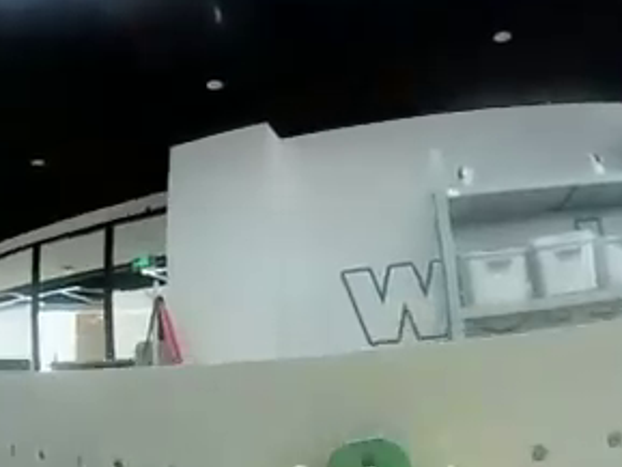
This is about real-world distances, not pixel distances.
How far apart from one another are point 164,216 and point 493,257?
287.9 cm

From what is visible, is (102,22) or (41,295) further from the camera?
(41,295)

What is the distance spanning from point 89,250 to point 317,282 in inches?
101.65

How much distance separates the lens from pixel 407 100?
9.070ft

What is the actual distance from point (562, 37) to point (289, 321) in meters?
2.35

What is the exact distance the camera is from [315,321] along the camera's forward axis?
269.2 centimetres

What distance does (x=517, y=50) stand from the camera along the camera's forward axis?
2282 mm

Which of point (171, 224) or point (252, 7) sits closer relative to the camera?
point (252, 7)

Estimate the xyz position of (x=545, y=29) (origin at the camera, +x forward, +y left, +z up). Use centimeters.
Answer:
(209.9, -123.6, 117.7)

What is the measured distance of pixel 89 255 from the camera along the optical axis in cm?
405.9

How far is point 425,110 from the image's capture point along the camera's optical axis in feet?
9.43

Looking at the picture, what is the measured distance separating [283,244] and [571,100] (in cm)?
216.5

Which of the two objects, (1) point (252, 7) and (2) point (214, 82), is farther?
(2) point (214, 82)

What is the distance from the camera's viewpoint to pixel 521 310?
1.80m

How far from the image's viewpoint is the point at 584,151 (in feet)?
7.99

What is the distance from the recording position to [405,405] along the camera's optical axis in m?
0.13

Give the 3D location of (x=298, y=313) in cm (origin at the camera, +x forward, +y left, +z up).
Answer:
(272.9, 8.0, -47.9)

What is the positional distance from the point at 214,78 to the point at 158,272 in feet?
6.08

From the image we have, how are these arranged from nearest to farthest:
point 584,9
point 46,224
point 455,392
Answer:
point 455,392 → point 584,9 → point 46,224

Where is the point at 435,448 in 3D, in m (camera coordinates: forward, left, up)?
(0.121, -0.036, -0.064)

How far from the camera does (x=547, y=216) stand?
2.36 m

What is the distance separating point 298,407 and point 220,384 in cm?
2.8

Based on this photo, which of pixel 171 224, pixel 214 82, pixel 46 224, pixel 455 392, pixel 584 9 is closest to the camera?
pixel 455 392
